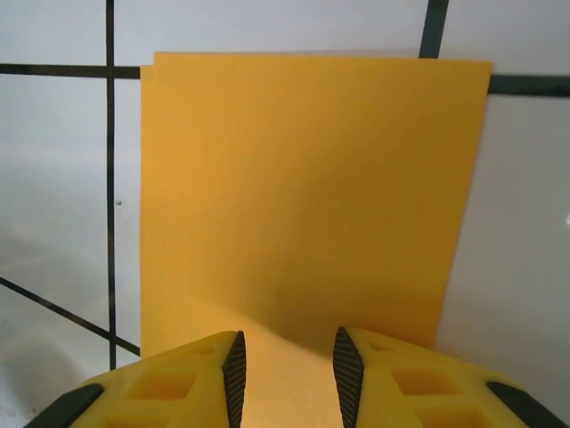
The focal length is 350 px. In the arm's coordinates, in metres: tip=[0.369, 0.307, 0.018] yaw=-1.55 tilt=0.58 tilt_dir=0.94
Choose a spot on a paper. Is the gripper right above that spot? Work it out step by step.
Paper: pixel (305, 178)
Spot straight below the gripper: (302, 338)
Gap right in the picture ≈ 0.003 m
Gap up in the picture ≈ 0.045 m
Picture right, in the arm's axes = (cos(yaw), sin(yaw)) = (cos(-1.55), sin(-1.55)) = (0.021, -1.000)
Picture up, in the arm's axes = (-sin(yaw), cos(yaw)) = (1.000, 0.021)
Move = gap right × picture right + gap up × picture up = 0.003 × (0.021, -1.000) + 0.045 × (1.000, 0.021) = (0.045, -0.002) m
Goal = tip + move = (0.369, 0.307) + (0.045, -0.002) = (0.414, 0.305) m
Length of the move = √(0.045² + (-0.002)²) = 0.045 m
Lined up (within 0.02 m)? 0.045 ≥ 0.02, so no
